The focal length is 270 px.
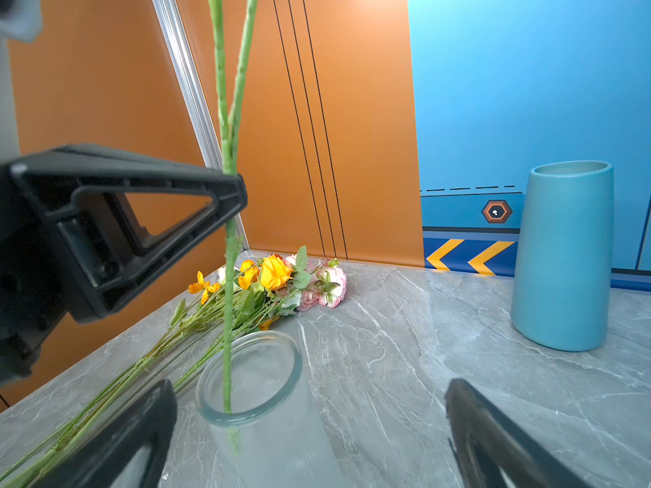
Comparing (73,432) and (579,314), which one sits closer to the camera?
(579,314)

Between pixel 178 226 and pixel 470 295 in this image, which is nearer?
pixel 178 226

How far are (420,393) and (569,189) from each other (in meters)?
0.279

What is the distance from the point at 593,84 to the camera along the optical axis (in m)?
0.406

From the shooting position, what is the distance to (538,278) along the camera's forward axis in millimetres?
361

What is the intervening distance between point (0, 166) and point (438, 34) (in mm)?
572

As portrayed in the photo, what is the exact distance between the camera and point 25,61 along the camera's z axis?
496 millimetres

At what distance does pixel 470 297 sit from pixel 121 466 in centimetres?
53.3

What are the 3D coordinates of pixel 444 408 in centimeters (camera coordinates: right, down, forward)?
(14.0, 18.2, 34.0)

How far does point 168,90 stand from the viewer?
0.731m

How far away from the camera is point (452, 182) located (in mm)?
551

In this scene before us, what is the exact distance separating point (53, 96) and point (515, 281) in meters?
0.916

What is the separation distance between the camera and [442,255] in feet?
2.039

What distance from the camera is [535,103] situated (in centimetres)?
44.3

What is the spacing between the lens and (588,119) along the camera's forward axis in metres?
0.423

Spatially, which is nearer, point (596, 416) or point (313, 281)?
point (596, 416)

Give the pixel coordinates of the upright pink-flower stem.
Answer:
(229, 295)

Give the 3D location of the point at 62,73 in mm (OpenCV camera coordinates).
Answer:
(-565, -342, 543)

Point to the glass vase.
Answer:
(292, 444)
